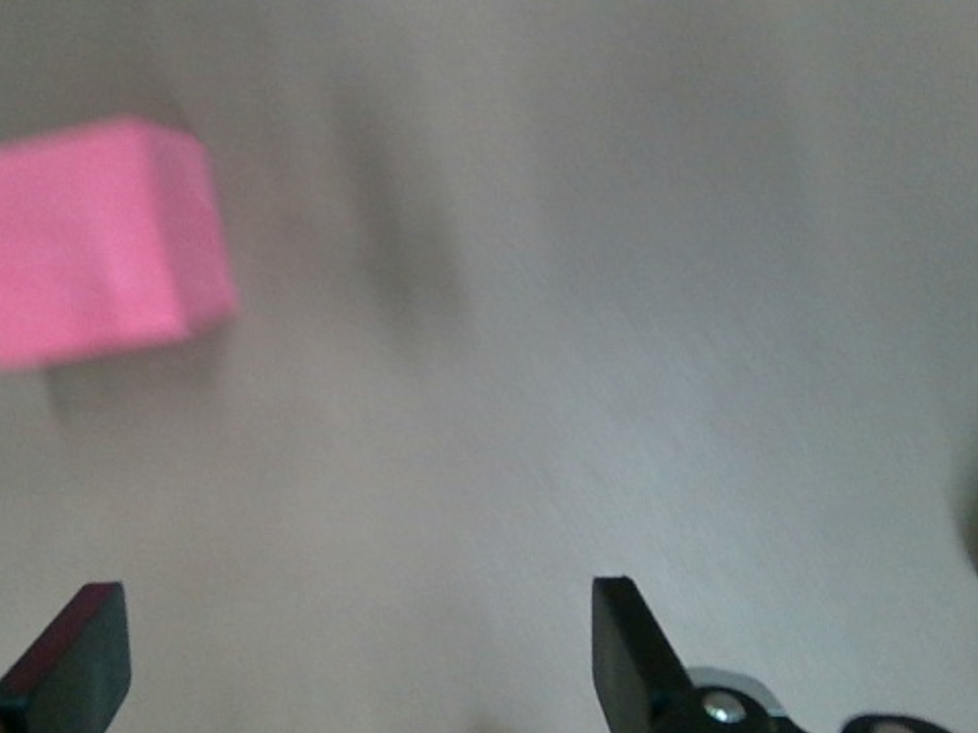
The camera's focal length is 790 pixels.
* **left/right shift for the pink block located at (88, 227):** 8 centimeters left
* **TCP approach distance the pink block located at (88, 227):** 6 centimeters
